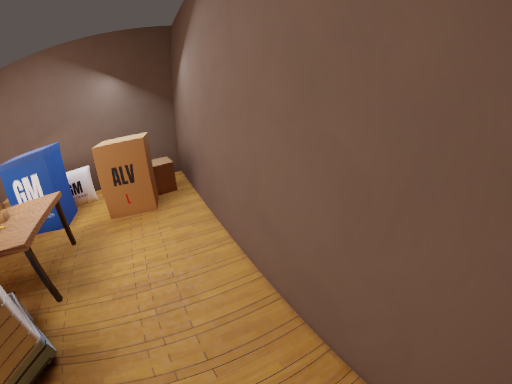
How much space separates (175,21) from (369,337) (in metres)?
3.883

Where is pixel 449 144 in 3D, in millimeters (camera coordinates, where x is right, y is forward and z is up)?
(448, 341, 110)

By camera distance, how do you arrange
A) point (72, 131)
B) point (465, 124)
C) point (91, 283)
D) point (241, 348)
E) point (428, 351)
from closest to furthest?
point (465, 124)
point (428, 351)
point (241, 348)
point (91, 283)
point (72, 131)

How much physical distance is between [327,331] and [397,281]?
587 millimetres

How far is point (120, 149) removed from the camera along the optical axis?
1.935 meters

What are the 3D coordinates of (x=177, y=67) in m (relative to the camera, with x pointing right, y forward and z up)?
(-1.101, 2.504, 1.747)

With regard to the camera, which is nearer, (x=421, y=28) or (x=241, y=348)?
(x=421, y=28)

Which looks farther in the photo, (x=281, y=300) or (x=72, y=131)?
(x=72, y=131)

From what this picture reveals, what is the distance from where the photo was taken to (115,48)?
7.489 feet

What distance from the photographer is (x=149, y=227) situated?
203.2 cm

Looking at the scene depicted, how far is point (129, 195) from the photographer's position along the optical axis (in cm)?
215.8

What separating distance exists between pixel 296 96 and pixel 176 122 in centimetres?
293.1

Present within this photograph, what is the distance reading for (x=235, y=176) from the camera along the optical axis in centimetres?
148.5

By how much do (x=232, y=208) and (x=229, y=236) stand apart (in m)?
0.361

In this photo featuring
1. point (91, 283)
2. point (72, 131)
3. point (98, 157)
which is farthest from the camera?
point (72, 131)

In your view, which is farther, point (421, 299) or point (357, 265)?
point (357, 265)

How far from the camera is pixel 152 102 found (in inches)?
116.84

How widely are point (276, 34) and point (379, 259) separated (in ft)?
3.172

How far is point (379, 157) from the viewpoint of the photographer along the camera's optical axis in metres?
0.533

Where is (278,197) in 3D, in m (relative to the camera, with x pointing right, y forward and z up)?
(0.112, 1.060, -0.027)

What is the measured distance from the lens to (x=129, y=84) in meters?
2.655

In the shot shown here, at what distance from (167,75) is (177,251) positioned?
110.27 inches

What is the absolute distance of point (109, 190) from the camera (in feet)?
6.680
